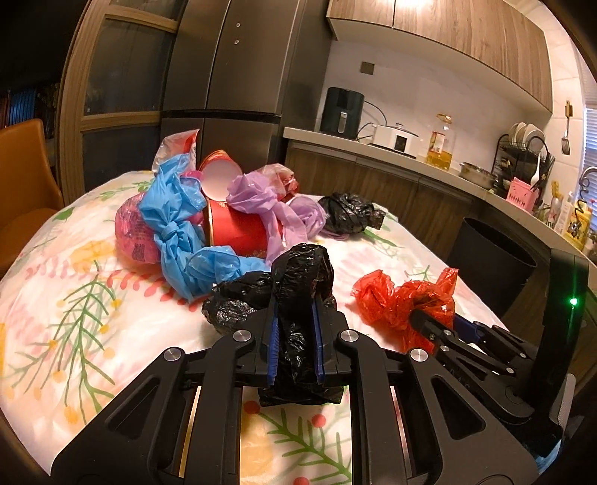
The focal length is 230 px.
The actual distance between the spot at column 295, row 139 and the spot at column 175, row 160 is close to 826 mm.
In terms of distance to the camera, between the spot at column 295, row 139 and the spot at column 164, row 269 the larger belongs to the spot at column 295, row 139.
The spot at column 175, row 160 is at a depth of 199 mm.
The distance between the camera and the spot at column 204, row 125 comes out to 905 mm.
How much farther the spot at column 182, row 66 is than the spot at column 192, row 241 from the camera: 623 mm.
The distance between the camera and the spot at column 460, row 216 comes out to 842 mm.
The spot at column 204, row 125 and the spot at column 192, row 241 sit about 959 mm from each other.
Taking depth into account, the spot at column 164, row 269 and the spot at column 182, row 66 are 1201 mm apart.
